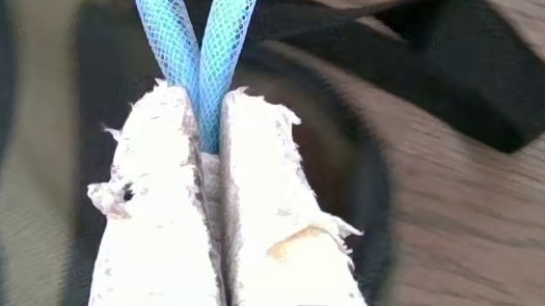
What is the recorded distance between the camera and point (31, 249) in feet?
1.086

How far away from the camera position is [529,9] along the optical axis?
343 millimetres

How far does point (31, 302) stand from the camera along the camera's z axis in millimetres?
323

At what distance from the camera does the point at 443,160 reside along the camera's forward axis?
0.328 metres

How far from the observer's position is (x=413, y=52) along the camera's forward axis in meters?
0.325

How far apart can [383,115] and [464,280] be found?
0.083 metres

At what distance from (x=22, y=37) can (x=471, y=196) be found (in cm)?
24.7

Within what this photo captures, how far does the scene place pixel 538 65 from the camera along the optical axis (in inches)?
12.35

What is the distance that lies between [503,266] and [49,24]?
10.18 inches

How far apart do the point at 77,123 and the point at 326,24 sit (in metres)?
0.138

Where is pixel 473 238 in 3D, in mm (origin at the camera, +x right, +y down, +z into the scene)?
(87, 38, 318)

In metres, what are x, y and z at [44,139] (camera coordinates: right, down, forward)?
(-0.123, -0.007, 0.347)

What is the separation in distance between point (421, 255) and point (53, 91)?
204 millimetres

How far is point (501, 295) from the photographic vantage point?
310 mm

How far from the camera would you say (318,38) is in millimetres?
337

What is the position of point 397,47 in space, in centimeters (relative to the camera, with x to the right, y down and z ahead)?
(5.6, -4.9, 32.8)

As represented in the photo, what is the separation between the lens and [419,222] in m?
0.323

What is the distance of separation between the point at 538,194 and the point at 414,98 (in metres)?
0.068
